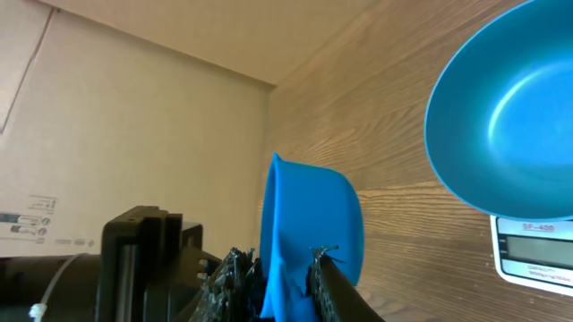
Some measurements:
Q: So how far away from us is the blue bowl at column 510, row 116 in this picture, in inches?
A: 10.8
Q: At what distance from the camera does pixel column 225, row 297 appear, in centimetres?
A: 6.2
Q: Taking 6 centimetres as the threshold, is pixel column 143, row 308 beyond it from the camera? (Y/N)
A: Y
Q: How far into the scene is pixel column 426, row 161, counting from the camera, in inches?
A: 15.6
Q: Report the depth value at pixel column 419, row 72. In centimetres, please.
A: 43.4
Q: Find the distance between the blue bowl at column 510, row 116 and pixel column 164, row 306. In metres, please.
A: 0.323
